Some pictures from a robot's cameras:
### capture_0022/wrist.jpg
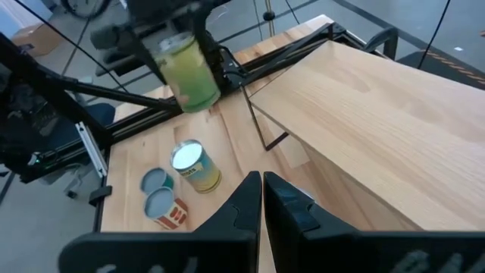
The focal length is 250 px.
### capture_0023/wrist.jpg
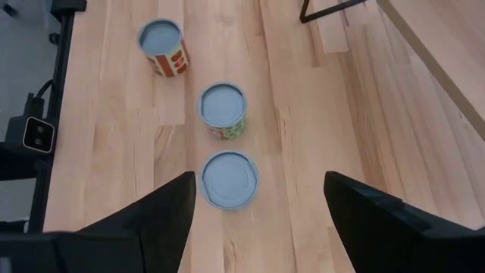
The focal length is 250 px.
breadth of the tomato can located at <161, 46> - 5.6 cm
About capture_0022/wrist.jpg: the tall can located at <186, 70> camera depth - 33.1 cm
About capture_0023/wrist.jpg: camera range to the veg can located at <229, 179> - 26.8 cm
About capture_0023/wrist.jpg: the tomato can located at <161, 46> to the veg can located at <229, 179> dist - 22.3 cm
